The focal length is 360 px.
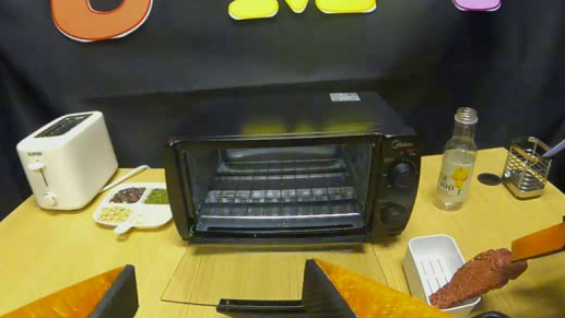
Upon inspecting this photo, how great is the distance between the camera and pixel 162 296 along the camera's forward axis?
41.0 cm

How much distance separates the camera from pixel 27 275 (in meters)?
0.406

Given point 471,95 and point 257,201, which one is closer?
point 257,201

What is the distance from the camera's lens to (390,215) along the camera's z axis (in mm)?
467

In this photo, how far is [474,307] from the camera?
0.354 metres

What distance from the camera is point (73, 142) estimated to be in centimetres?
56.5

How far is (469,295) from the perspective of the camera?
31.1 centimetres

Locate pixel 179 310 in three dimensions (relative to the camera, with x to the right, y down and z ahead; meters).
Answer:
(-0.119, 0.221, 0.389)

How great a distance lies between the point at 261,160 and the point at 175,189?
23.3 cm

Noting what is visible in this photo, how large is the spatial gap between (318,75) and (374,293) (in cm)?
71.3

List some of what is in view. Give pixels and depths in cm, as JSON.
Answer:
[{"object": "wooden table", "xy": [8, 256], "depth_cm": 43.6}, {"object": "white toaster", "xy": [68, 159], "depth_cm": 54.8}, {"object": "electric oven", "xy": [293, 175], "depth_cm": 60.9}, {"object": "white tray", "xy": [432, 260], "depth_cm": 44.8}]

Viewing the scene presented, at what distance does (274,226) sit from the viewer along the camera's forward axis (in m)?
0.504

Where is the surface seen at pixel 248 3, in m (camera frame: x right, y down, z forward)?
(-0.066, -0.395, 0.711)

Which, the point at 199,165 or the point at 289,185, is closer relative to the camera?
the point at 199,165

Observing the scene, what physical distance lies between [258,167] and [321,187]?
0.137 m

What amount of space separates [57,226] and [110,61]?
44.9 cm

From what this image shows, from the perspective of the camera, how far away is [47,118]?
29.70 inches

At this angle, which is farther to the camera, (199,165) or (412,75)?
(412,75)
